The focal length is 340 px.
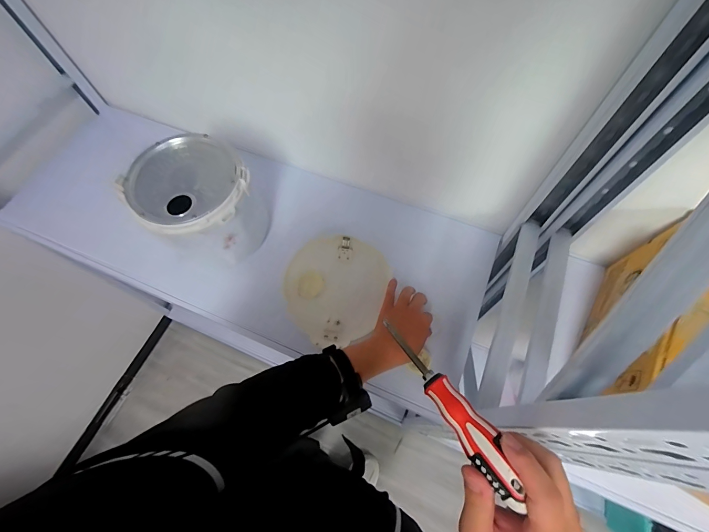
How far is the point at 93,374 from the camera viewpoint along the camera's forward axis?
140.3 centimetres

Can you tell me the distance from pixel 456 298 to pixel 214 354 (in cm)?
161.2

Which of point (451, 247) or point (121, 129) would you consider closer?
point (451, 247)

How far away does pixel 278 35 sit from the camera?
120.8 cm

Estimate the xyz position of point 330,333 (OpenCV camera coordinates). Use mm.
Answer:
(-44, 124, 616)

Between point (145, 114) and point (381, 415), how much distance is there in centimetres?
135.6

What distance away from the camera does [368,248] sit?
26.91 inches

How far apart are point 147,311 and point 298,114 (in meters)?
1.097

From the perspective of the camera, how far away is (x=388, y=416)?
1.334 meters

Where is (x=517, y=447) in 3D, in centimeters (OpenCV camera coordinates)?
(12.4, 13.8, 25.5)

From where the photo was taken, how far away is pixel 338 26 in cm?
120.7

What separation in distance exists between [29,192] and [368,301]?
960 millimetres

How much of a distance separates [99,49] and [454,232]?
0.972 metres

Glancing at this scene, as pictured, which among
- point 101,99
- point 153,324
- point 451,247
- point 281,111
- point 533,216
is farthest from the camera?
point 153,324

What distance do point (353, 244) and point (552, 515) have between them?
1.710 feet

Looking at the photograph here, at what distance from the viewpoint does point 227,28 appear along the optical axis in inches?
42.98

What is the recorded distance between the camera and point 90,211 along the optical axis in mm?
1113

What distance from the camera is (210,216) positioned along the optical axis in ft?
1.801

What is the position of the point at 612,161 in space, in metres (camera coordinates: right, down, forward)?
(0.357, -0.145, 0.465)

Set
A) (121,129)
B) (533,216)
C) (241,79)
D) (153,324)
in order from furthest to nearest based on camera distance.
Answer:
(153,324)
(241,79)
(121,129)
(533,216)

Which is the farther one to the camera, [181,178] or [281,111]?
[281,111]

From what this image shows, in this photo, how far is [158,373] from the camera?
1.757 metres

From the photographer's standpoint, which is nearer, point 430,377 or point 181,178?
point 430,377
